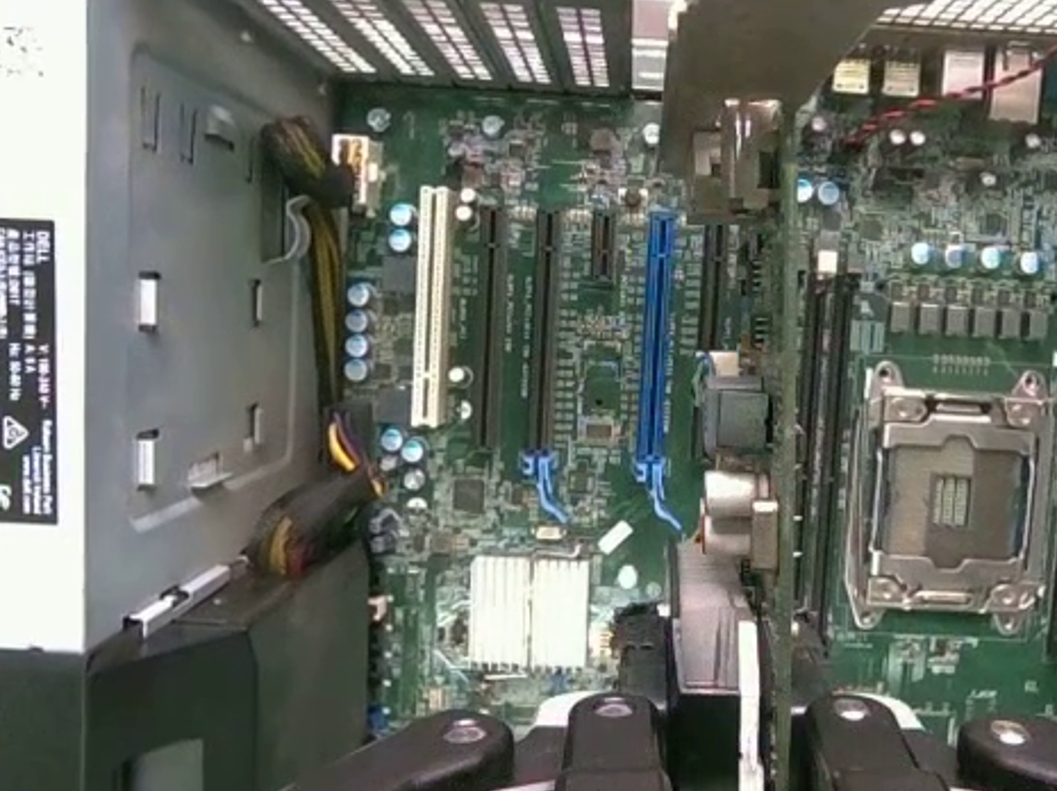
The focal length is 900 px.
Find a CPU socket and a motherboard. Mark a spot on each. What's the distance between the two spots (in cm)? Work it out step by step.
CPU socket: at (949, 467), depth ≈ 33.8 cm
Motherboard: at (564, 360), depth ≈ 33.4 cm
Gap in the image plane ≈ 15.0 cm
Depth gap = 33.8 - 33.4 = 0.4 cm
Straight-line distance = √(gap in the image plane² + depth gap²) = √(15.0² + 0.4²) = 15.0 cm
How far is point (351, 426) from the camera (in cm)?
31.1
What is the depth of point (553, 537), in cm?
33.6
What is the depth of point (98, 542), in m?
0.197
